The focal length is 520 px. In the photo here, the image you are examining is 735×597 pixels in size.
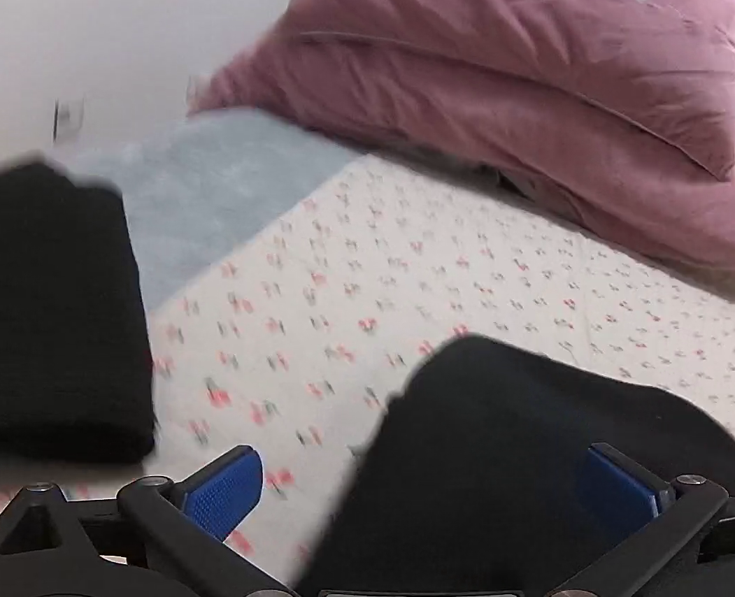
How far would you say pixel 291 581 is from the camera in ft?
0.628

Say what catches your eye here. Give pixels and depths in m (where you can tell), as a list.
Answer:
- black pants (534,456)
- pink duvet (527,83): 0.587 m
- cherry-print bedsheet (493,288): 0.455 m

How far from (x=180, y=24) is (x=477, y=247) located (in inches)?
43.12

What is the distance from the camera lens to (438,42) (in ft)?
1.927

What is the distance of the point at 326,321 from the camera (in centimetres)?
35.5

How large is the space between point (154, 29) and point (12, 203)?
1012 millimetres

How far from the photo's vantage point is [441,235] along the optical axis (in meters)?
0.514

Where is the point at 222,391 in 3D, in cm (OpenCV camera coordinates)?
(-8.1, 5.0, 27.8)

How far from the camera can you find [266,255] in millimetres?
405

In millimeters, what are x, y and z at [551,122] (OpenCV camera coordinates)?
(221, -219, 585)

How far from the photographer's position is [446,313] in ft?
1.318

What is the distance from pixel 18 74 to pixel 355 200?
2.711 ft

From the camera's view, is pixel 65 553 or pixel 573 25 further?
pixel 573 25

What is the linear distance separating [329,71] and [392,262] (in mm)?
335

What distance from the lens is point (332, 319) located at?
0.358 meters

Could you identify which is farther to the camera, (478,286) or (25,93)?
(25,93)

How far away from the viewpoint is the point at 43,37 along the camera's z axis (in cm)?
81.1

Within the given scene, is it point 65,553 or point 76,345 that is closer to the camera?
point 65,553
